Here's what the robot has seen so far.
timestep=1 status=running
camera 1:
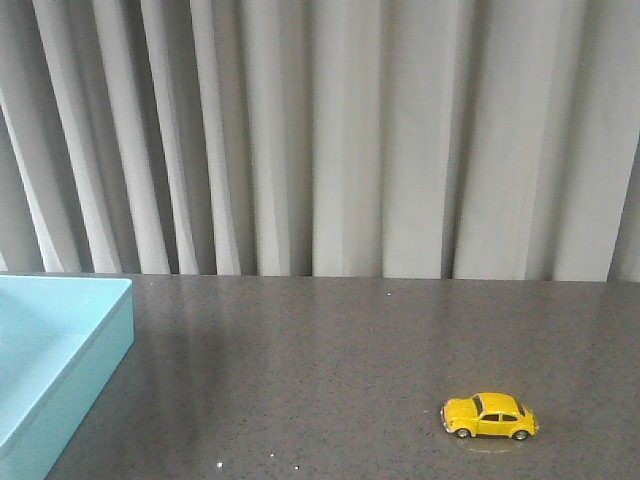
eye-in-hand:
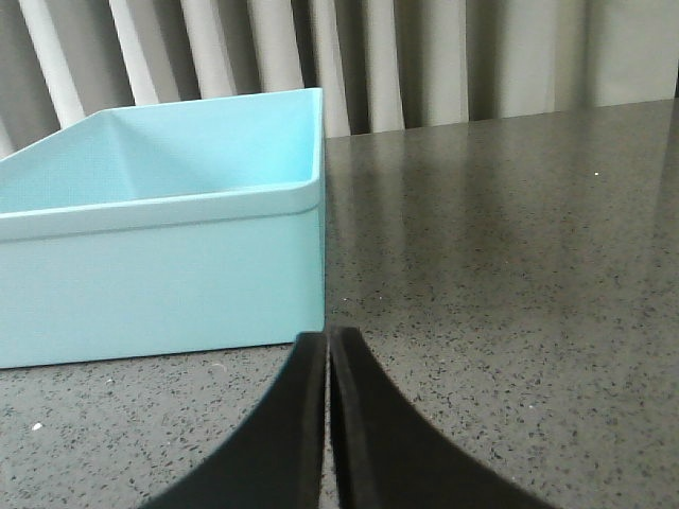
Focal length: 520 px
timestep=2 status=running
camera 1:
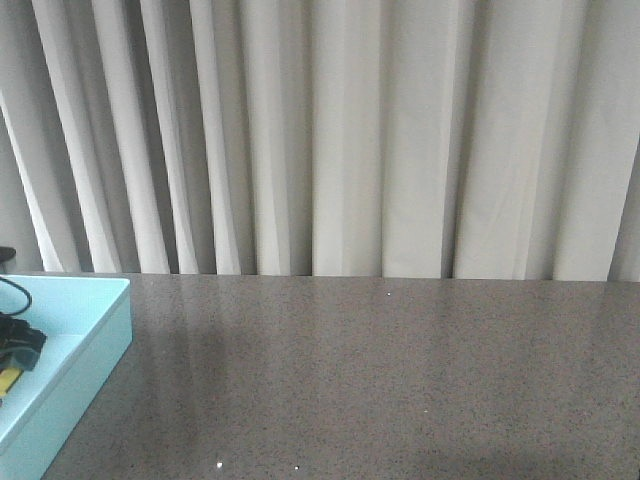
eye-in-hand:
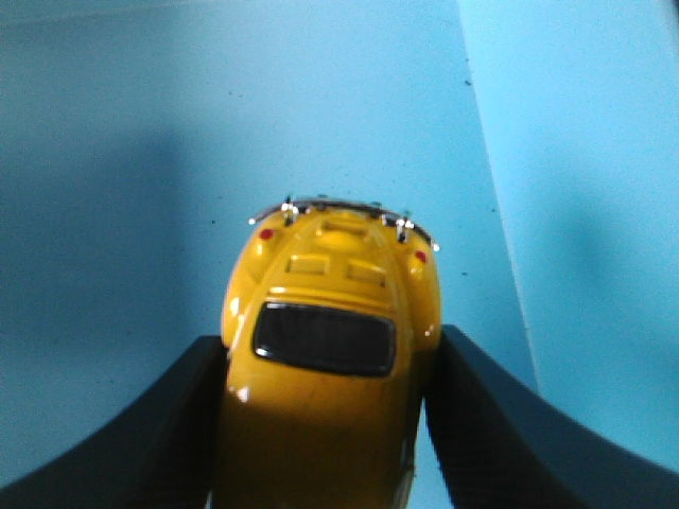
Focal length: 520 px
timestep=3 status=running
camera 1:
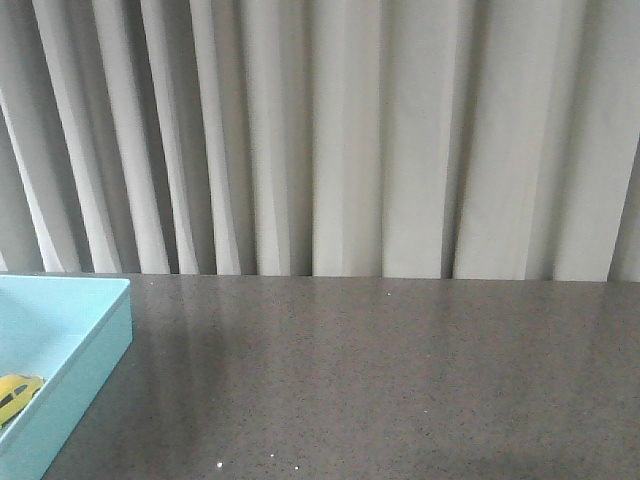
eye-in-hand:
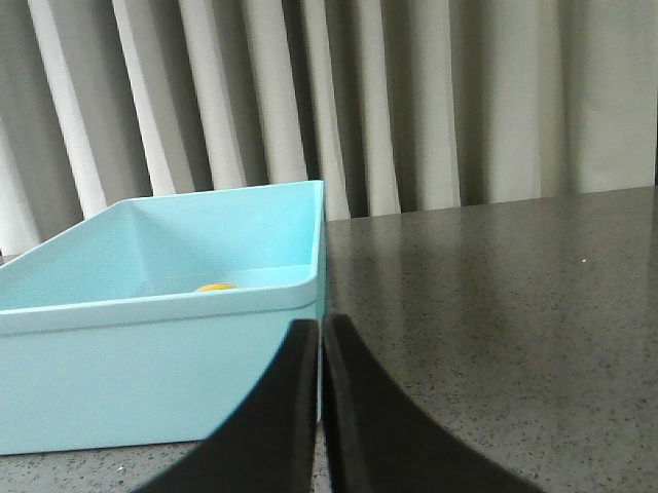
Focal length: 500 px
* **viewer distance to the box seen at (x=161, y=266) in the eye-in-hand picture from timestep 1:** 28.1cm
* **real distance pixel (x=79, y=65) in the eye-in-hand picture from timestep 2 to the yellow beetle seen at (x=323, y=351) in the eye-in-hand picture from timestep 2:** 19.9cm
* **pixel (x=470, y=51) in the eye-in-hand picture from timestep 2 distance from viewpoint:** 22.3cm
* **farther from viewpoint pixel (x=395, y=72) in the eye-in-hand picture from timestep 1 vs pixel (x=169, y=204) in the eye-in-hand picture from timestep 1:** pixel (x=395, y=72) in the eye-in-hand picture from timestep 1
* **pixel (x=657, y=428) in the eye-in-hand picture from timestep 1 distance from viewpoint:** 23.0cm
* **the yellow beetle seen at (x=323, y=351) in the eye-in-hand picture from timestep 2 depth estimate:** 9.0cm
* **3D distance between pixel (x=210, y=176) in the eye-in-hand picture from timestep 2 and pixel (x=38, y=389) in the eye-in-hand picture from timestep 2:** 10.5cm
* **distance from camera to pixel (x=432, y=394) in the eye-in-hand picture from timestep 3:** 33.7cm
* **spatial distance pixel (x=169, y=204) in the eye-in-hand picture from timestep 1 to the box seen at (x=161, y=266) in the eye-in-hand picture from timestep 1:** 3.9cm
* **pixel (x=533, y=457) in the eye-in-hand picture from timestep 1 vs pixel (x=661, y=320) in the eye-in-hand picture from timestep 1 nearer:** pixel (x=533, y=457) in the eye-in-hand picture from timestep 1
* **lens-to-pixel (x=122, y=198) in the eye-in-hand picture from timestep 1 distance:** 56.5cm
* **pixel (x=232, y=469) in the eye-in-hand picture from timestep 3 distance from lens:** 6.2cm
